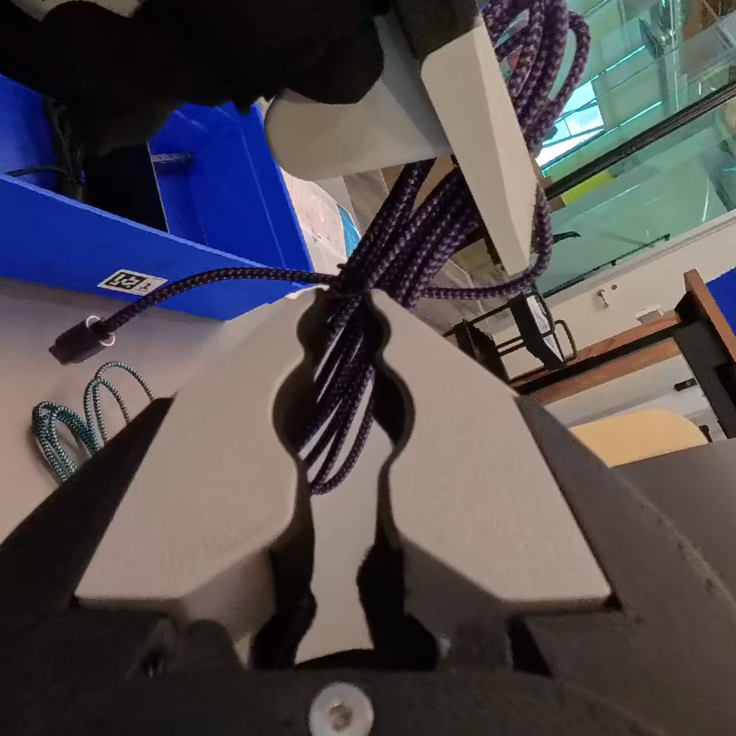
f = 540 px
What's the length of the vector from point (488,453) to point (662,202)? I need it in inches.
200.2 in
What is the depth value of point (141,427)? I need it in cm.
8.7 cm
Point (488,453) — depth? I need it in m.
0.085 m
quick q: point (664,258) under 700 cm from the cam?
Yes
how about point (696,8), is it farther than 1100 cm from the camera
No
